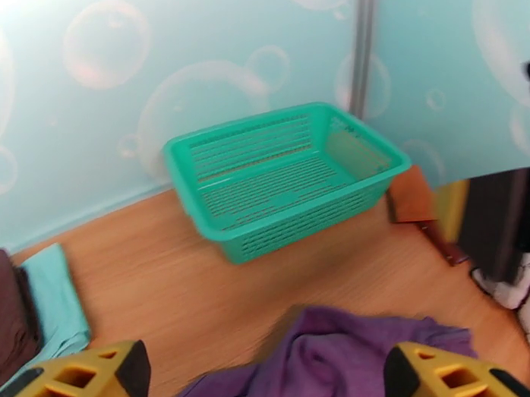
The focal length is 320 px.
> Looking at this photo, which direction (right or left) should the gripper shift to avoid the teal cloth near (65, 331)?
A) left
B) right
B
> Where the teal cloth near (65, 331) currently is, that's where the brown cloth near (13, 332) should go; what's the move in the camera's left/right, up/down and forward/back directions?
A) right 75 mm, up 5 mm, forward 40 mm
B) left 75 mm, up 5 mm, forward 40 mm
A
